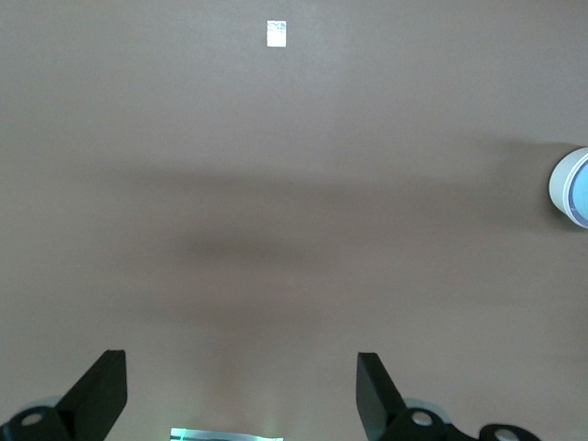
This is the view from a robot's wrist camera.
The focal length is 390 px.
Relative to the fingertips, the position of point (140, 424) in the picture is lower.
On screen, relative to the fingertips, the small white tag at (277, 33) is higher.
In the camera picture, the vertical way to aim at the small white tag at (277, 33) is up.
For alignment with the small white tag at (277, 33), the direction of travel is right.
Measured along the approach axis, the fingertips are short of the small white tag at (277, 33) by 14.0 in.
